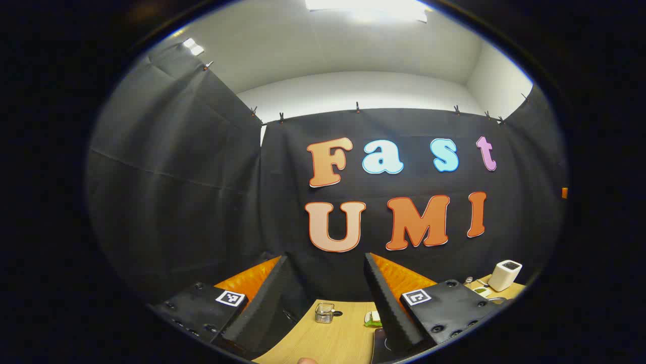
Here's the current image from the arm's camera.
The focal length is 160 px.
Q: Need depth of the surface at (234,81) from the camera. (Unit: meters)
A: about 1.871 meters
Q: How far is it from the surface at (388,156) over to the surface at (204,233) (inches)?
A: about 37.6 inches
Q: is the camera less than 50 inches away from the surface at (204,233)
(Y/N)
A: Y
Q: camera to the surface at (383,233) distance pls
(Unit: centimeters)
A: about 71.2 centimeters
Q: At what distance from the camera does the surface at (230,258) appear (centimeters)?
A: about 58.2 centimeters
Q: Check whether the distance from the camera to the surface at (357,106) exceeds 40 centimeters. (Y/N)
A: Y
